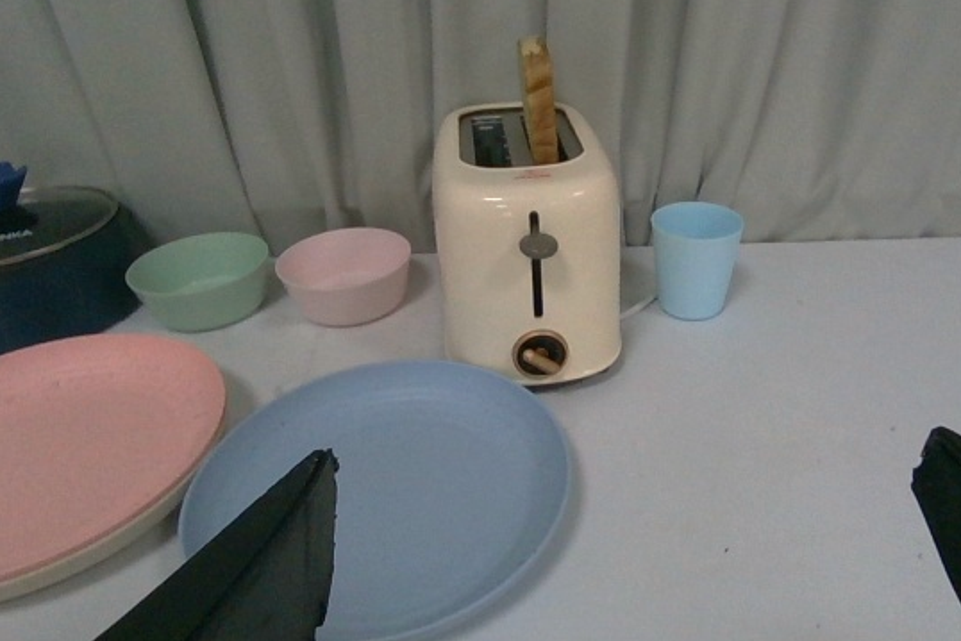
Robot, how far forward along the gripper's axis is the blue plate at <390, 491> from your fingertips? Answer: 0.248m
